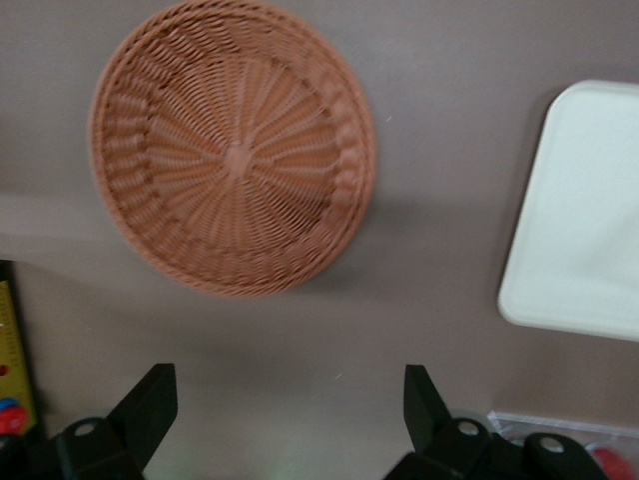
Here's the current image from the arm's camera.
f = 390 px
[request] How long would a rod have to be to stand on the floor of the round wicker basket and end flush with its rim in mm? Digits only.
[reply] 46
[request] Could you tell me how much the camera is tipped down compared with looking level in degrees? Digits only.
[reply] 72
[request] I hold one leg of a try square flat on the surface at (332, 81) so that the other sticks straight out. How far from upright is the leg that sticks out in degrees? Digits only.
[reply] 57
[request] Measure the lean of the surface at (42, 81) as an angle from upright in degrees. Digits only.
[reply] 90
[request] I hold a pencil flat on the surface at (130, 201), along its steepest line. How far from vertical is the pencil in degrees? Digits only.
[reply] 27
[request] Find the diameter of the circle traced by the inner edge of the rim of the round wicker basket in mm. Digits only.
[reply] 274
